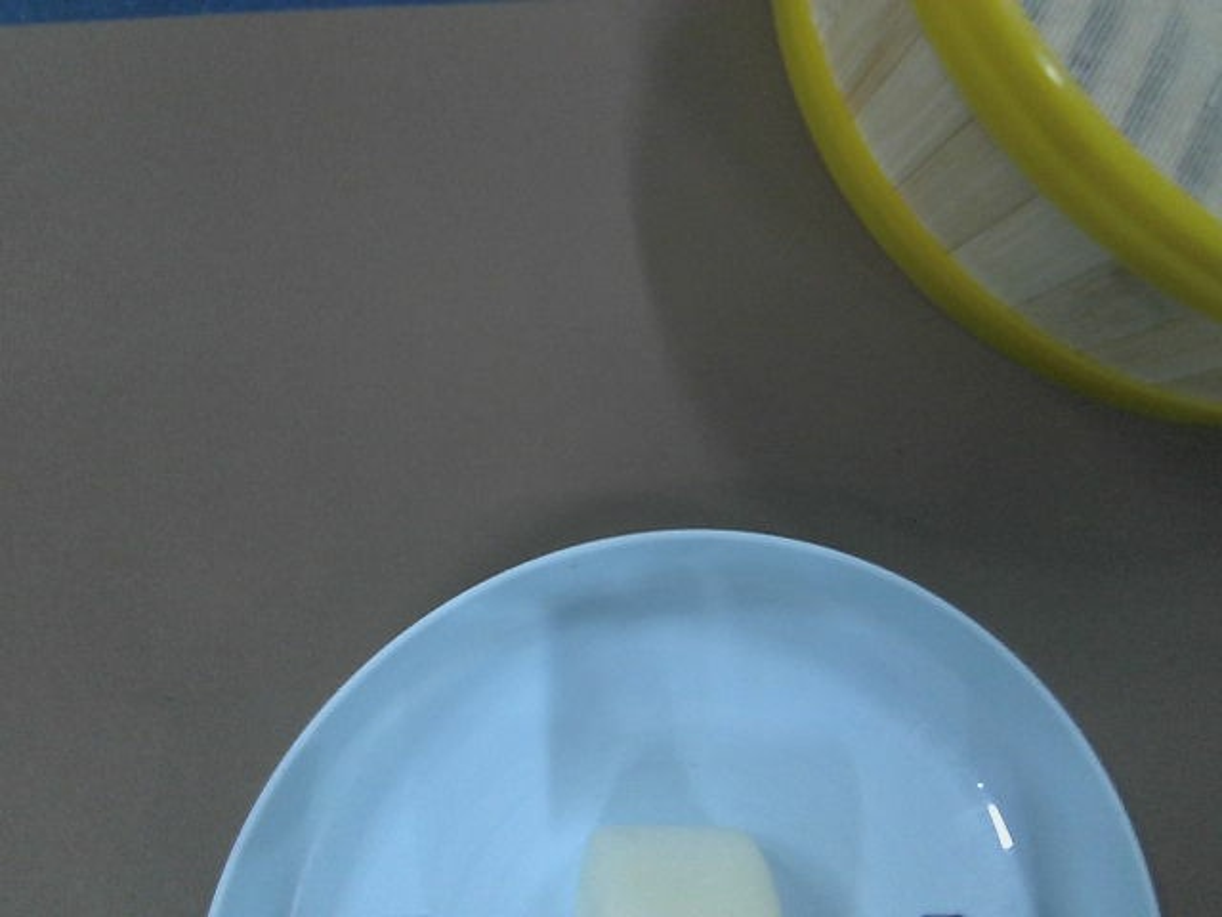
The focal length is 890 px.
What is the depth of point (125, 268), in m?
0.185
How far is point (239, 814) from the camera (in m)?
0.177
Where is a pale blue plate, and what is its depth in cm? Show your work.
Pixel: (766, 686)
Edge pixels: (312, 724), (1072, 724)
Apparent size = 1072 - 312 = 760 px
Physical size ≈ 14.3 cm
Depth = focal length * physical size / apparent size = 890 * 14.3 / 760 = 16.7 cm
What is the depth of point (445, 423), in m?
0.188
